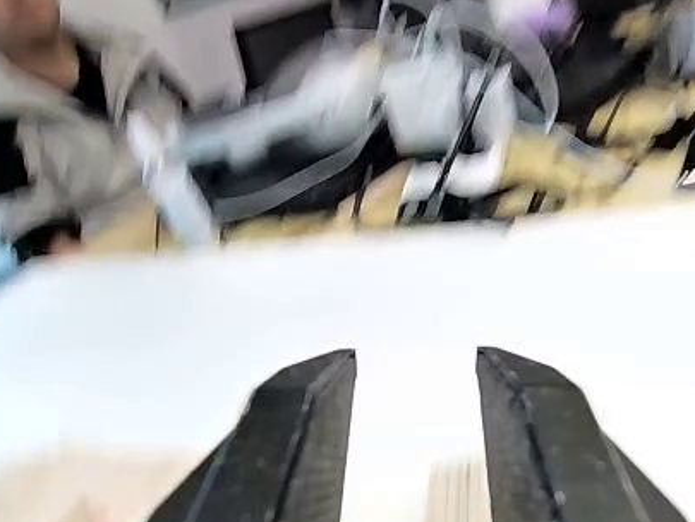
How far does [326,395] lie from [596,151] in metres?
0.492

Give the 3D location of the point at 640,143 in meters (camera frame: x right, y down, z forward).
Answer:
(0.271, -0.109, 0.471)

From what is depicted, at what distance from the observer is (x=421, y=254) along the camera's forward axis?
1.351 feet

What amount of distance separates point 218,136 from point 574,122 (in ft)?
1.348

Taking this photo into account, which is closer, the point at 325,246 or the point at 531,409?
the point at 531,409

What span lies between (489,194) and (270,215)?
0.270m

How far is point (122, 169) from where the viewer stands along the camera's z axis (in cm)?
115.1

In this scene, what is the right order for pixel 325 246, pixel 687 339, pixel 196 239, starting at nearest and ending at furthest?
pixel 687 339, pixel 325 246, pixel 196 239

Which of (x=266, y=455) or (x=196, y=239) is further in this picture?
(x=196, y=239)

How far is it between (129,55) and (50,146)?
25.6cm

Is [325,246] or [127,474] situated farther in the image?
[325,246]

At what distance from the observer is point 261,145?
698 millimetres

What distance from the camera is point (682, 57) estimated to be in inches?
23.66

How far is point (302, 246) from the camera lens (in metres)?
0.500

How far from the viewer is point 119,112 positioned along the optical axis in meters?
1.159

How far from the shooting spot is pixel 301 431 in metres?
0.066

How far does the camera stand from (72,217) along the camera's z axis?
3.654ft

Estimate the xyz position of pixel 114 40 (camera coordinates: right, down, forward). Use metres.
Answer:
(-0.463, -0.436, 1.195)

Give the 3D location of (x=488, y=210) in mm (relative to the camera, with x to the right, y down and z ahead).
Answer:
(116, -42, 425)

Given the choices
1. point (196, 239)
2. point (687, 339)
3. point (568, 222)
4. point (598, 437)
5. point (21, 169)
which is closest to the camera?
point (598, 437)

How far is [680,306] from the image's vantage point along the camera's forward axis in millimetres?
271

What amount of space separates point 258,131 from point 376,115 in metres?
0.139

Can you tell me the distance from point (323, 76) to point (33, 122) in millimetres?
694
